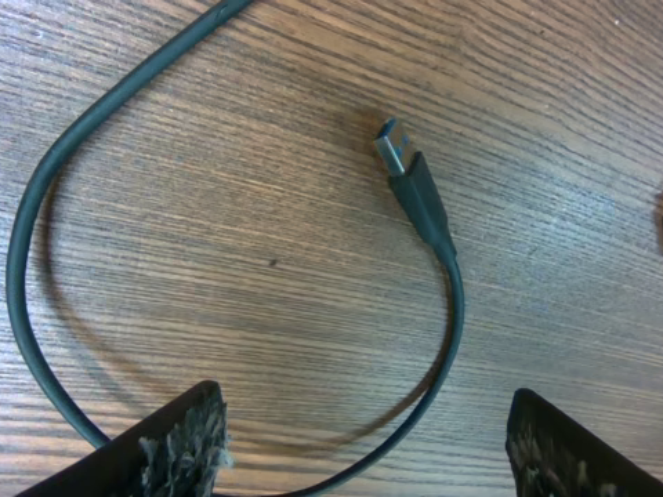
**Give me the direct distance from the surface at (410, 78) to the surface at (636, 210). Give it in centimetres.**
Approx. 10.7 cm

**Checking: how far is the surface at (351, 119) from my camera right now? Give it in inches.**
Approx. 5.1 in

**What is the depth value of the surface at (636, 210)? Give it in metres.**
Approx. 0.163 m

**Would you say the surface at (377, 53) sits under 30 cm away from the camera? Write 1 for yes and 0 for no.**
1

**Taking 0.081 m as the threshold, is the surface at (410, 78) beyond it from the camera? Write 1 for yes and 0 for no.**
1

